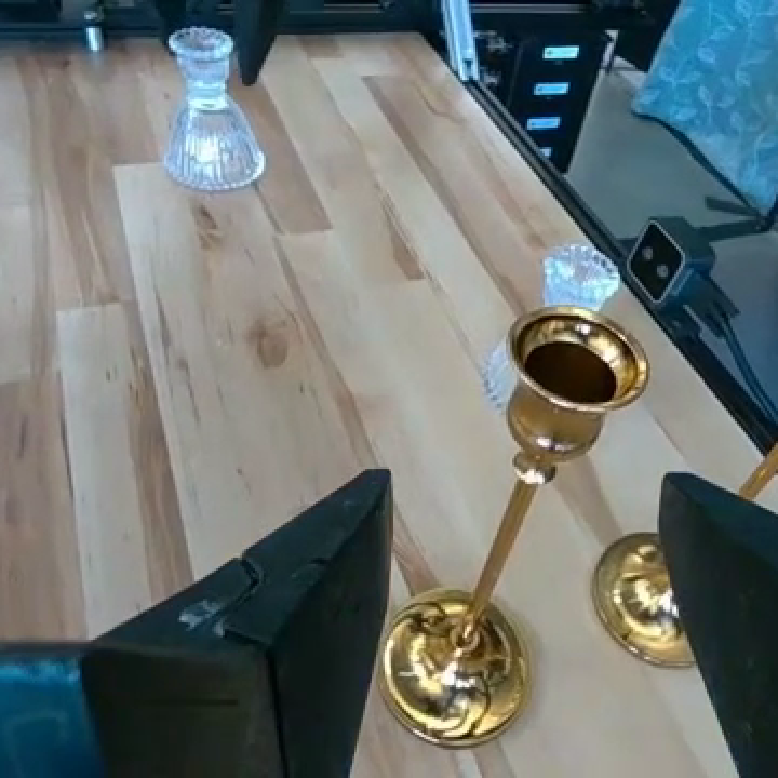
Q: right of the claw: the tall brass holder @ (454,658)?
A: No
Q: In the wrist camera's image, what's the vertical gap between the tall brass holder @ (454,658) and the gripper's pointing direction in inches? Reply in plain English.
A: Roughly 5.8 inches down.
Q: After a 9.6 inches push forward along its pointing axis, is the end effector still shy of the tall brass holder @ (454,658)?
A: No
